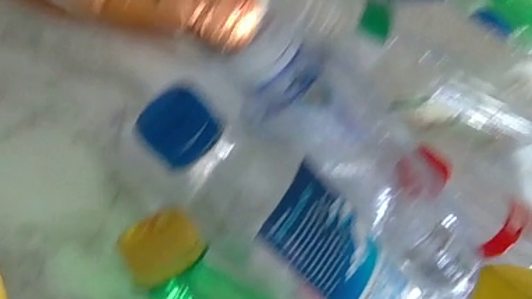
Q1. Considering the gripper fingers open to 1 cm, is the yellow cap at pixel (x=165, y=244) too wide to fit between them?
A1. yes

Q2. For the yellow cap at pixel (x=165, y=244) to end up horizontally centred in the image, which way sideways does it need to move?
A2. right

